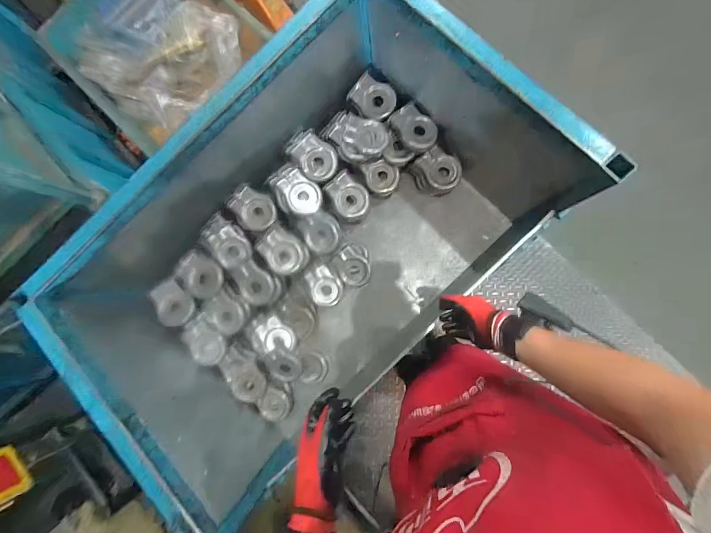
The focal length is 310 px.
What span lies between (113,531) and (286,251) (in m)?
0.610

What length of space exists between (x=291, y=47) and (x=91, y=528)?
0.905 meters

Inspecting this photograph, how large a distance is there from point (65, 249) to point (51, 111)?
105.6 cm

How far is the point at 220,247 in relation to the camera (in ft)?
2.697

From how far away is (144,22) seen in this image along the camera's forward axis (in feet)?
4.561

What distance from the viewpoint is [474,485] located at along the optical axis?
229mm

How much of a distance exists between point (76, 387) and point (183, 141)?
0.492m

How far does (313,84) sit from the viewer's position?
0.794 meters

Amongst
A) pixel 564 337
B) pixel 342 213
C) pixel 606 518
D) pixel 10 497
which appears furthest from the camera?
pixel 342 213

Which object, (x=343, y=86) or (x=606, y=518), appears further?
(x=343, y=86)

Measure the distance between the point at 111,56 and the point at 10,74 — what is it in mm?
374

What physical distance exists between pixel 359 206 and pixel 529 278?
1.455ft

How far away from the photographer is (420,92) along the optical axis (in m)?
0.805

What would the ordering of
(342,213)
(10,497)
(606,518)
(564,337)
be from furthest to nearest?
(342,213) → (10,497) → (564,337) → (606,518)

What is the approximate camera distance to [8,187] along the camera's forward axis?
0.813 m

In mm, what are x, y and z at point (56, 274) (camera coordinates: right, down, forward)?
(-587, 16, 612)

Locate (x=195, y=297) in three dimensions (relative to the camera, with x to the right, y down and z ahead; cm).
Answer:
(-42.6, 8.4, 83.2)

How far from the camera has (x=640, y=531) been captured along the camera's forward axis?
5.88 inches

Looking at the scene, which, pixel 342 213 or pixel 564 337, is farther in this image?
pixel 342 213

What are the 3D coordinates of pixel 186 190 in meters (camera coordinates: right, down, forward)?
(-0.426, -0.193, 0.785)

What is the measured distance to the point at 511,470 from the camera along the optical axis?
0.749 ft

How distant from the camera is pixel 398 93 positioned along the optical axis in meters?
0.834

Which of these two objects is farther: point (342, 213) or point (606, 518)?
point (342, 213)
